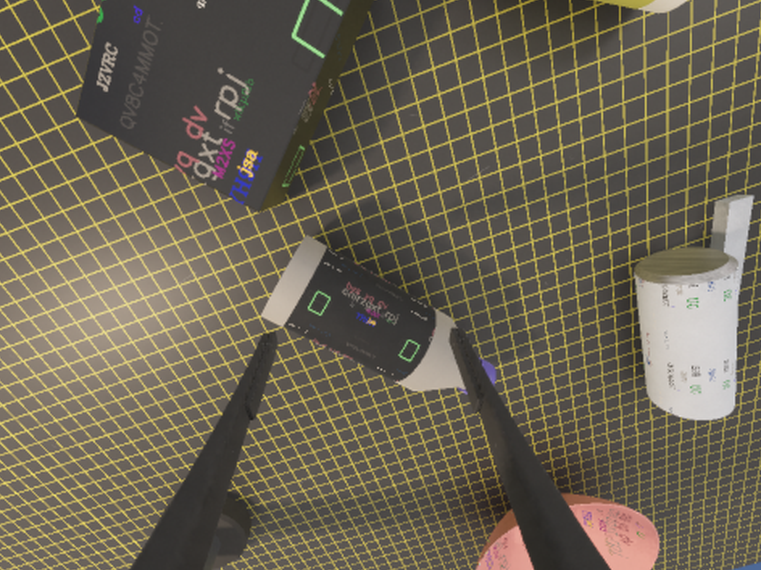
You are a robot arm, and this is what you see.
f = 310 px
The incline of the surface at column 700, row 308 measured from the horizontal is 26°.
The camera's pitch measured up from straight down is 20°.
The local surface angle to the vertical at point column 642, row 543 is 39°.
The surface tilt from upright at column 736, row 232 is 90°.
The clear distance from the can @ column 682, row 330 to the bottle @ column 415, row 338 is 12.3 centimetres.
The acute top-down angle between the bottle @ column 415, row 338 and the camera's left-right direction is 32°.
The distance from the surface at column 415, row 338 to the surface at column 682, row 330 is 19.7 centimetres.
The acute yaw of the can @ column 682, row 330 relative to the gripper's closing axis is 68°.
